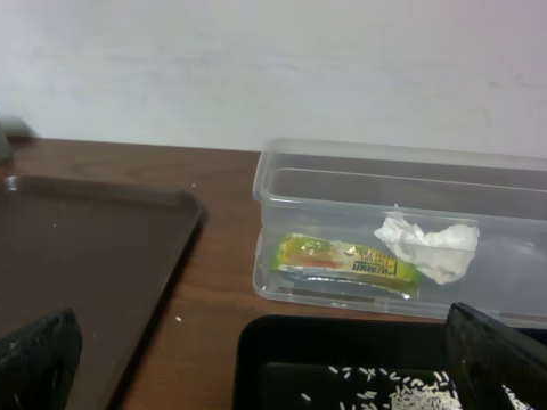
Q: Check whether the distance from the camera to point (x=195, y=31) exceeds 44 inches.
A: Nope.
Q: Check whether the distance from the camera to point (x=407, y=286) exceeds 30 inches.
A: Nope.
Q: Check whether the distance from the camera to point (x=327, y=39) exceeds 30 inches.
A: Nope.
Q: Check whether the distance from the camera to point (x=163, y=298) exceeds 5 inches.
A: Yep.
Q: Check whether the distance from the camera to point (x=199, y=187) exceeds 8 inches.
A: Yep.
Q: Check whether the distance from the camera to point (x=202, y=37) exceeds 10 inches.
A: Yep.
